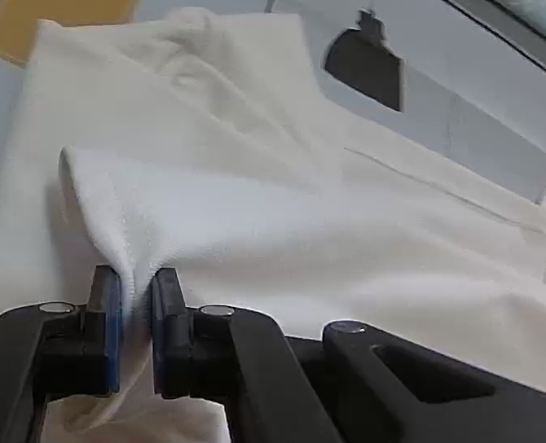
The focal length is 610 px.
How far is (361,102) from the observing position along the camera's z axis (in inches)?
13.05

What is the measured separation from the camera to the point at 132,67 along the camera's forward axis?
22.9cm

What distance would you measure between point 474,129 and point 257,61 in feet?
0.601

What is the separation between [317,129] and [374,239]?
2.37 inches

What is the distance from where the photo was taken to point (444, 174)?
351 millimetres

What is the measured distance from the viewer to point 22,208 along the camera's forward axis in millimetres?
209

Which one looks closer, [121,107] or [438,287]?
[121,107]

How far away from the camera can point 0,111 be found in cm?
22.8

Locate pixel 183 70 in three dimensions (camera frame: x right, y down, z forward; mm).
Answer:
(-36, -61, 239)

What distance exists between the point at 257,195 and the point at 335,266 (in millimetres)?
42

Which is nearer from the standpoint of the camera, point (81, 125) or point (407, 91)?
point (81, 125)

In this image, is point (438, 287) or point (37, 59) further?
point (438, 287)

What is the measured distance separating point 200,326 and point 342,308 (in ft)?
0.415

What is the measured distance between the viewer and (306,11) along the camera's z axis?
1.084ft

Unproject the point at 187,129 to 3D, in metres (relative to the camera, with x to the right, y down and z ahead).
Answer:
(-0.034, -0.036, 0.235)

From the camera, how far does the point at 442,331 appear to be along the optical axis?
0.842ft

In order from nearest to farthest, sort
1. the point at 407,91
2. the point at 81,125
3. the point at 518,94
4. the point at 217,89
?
the point at 81,125 → the point at 217,89 → the point at 407,91 → the point at 518,94

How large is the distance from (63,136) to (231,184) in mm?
66

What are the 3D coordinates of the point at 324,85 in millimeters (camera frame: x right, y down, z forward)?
(29, -71, 321)

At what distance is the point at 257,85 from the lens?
255mm

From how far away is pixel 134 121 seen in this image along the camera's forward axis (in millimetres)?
225

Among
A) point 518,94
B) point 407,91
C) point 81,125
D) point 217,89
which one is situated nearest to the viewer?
point 81,125

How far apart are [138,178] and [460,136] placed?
0.239m
